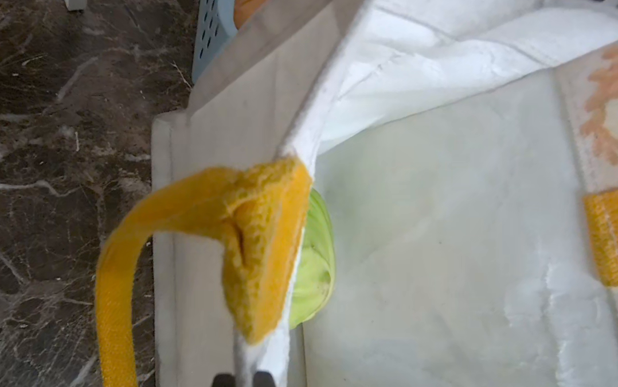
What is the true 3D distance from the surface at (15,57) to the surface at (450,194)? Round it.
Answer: 0.28 meters
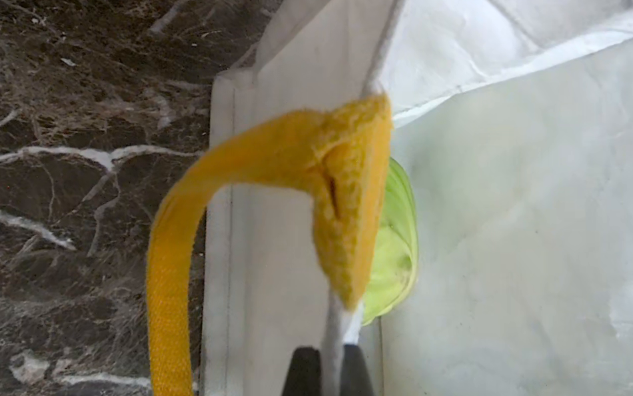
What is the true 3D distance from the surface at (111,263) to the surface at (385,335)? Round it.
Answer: 0.18 meters
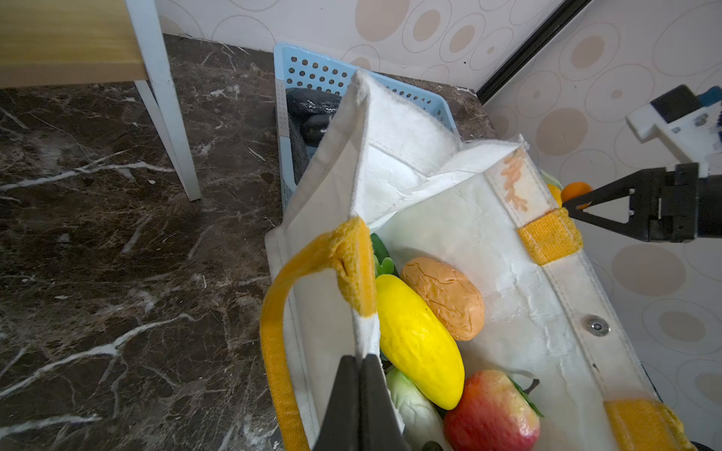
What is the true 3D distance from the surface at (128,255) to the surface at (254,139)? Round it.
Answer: 0.19 meters
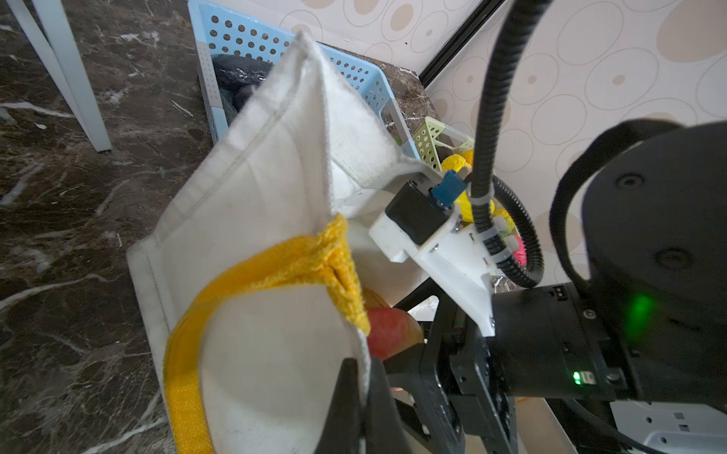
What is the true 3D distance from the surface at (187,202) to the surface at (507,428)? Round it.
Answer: 0.21 meters
